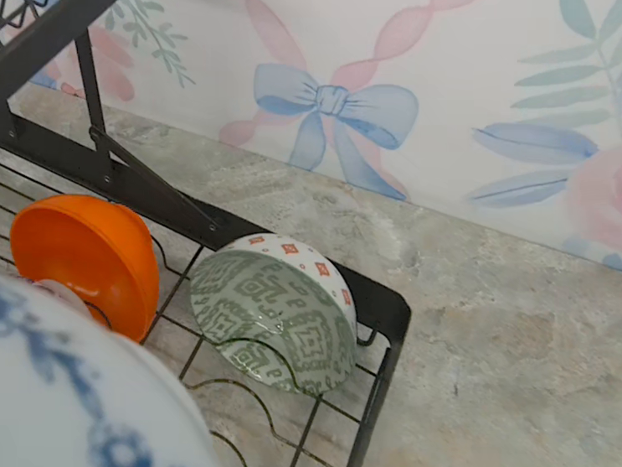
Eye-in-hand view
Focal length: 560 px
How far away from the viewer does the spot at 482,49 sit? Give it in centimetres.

42.6 centimeters

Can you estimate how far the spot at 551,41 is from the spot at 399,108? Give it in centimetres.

11.9 centimeters

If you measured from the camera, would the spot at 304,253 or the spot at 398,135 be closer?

The spot at 304,253

